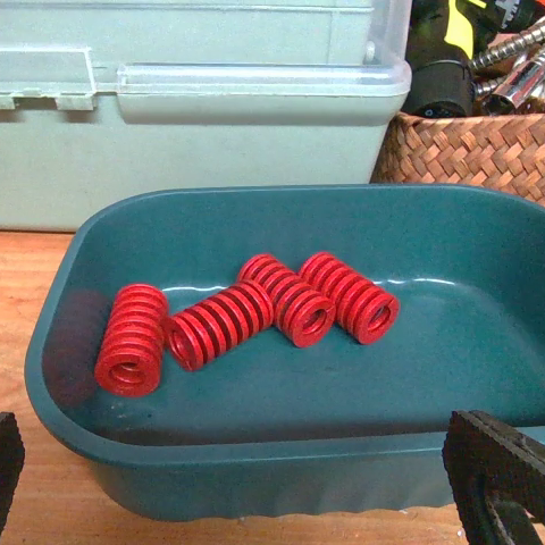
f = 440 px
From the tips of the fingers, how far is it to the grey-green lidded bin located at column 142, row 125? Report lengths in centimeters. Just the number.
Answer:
21.4
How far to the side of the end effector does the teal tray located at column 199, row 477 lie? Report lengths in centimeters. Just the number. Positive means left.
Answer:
1.0
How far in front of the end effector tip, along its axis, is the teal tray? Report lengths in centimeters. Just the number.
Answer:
2.1
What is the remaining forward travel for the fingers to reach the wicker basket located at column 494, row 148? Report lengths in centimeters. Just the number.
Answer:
23.1
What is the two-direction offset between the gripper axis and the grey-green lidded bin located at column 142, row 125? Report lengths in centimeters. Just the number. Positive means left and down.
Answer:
[5.4, -4.0]
